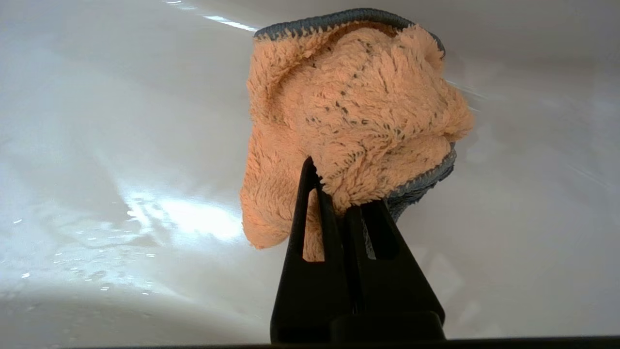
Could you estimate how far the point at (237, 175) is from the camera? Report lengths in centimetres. Roughly 21.4 cm
